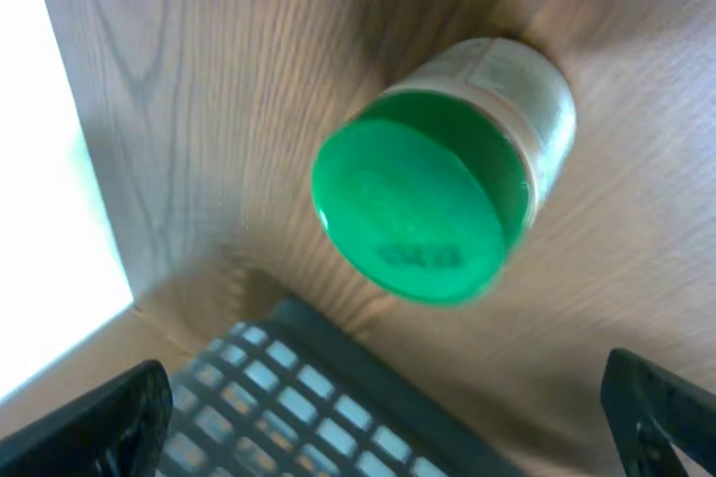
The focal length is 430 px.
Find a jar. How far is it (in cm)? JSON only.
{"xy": [438, 167], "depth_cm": 11.1}
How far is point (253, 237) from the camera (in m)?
0.358
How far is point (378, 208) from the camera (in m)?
0.130
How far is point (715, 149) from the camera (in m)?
0.148
